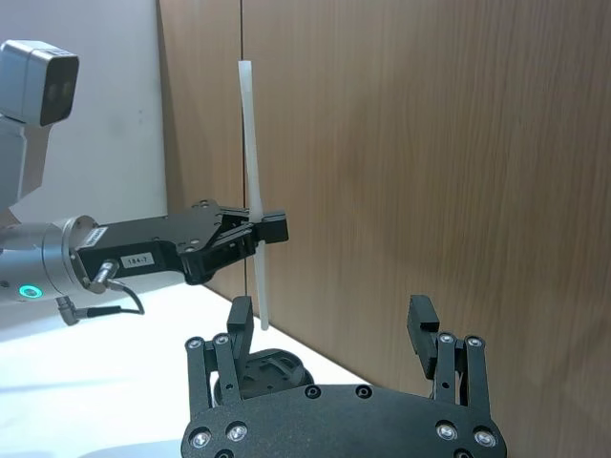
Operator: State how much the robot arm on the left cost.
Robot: The photo can't tell me what the robot arm cost.
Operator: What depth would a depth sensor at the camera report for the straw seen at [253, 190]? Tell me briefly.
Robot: 269mm from the camera.
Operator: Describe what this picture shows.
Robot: A robot arm on the left holds a thin white stick upright in its black gripper in front of a wood-grain panel, while the open jaws of another black gripper are visible at the bottom.
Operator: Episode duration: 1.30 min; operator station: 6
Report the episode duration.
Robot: The episode duration is 1.30 min.
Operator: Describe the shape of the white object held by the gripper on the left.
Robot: Long, thin and slightly curved.
